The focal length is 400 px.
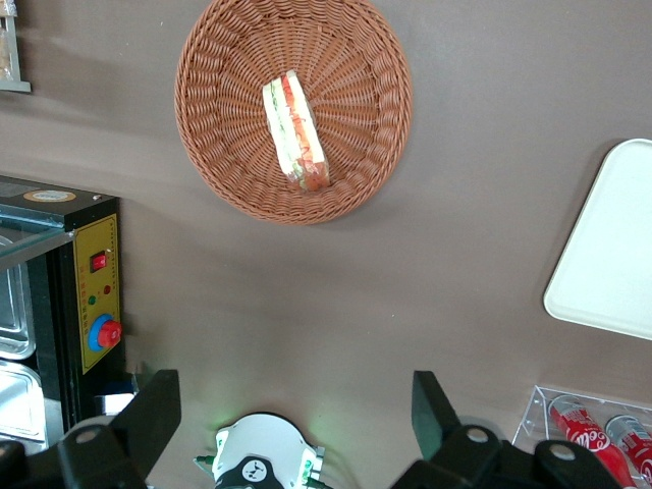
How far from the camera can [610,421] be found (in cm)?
63.7

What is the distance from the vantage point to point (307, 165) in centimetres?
43.1

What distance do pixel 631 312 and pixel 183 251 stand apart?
684mm

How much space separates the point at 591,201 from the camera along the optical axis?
532 millimetres

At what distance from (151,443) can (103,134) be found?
57.6cm

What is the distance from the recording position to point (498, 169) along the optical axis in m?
0.534

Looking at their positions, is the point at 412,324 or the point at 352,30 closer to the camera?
the point at 352,30

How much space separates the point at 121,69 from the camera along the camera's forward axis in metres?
0.542

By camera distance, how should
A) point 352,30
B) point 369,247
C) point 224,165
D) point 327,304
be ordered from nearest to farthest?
point 352,30
point 224,165
point 369,247
point 327,304

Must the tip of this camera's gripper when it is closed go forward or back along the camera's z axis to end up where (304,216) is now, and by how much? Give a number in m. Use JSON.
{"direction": "forward", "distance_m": 0.367}

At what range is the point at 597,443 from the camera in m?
0.551

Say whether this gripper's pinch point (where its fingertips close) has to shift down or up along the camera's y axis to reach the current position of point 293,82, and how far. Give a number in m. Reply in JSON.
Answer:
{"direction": "up", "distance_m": 0.257}

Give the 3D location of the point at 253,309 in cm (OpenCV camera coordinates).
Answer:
(-12.4, 9.7, 64.8)

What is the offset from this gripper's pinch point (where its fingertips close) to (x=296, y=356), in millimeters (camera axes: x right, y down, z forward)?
(-42, 128, 506)

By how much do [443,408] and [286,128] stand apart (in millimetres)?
386

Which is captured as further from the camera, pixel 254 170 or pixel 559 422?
pixel 559 422

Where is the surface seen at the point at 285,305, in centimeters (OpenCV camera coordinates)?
(-6.9, 8.9, 63.8)

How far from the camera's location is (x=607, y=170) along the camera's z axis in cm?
51.7

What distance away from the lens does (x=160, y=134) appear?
0.567m

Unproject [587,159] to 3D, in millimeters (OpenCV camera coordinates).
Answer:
(341, -119, 517)

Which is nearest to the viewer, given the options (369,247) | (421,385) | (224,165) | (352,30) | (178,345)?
(421,385)

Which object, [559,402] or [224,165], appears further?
[559,402]

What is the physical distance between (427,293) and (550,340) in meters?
0.207

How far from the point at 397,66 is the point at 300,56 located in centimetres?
13.0

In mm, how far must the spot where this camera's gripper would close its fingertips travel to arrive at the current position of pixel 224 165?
434

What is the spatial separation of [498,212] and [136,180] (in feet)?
1.752

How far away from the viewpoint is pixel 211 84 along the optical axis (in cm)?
51.3
